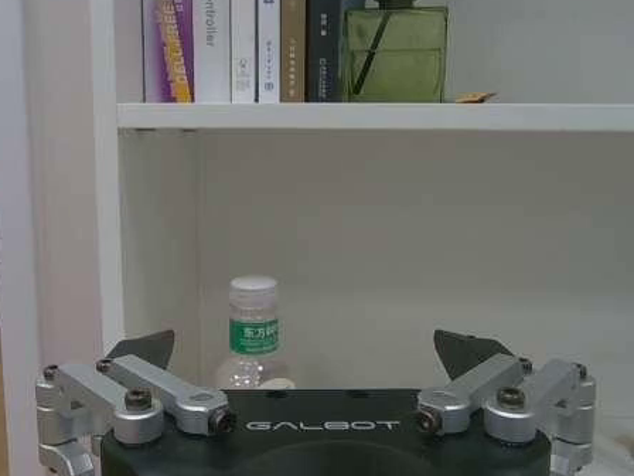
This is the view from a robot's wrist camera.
[request] Which is closest to the camera between the spot at pixel (633,184) and the spot at pixel (289,114)? Format: JSON
[reply] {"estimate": "spot at pixel (289,114)"}
[request] Which has the lower depth value, the spot at pixel (360,118) or the spot at pixel (203,136)? Format: JSON
[reply] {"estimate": "spot at pixel (360,118)"}
[request] The spot at pixel (23,14) is how far from the camera in millimeters? Format: JSON
[reply] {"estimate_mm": 626}
[request] So how far away from us is the spot at pixel (626,275) in this picture in millimeters? Format: JSON
[reply] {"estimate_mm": 655}
[request] Find the distance between the spot at pixel (440,261) and the camera. Report lengths in millimeters. Format: JSON
[reply] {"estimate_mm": 658}
